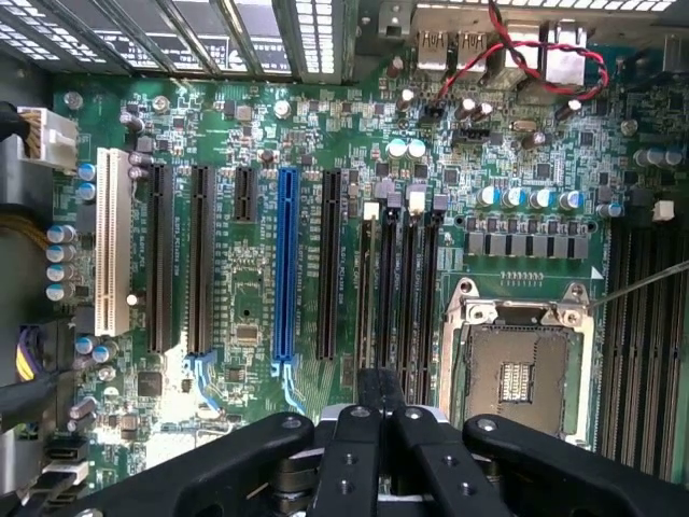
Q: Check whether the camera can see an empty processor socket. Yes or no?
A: yes
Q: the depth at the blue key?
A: I'd need a view that shows the blue key, and this one doesn't.
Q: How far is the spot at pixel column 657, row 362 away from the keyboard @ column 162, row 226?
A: There isn't a keyboard in this view.
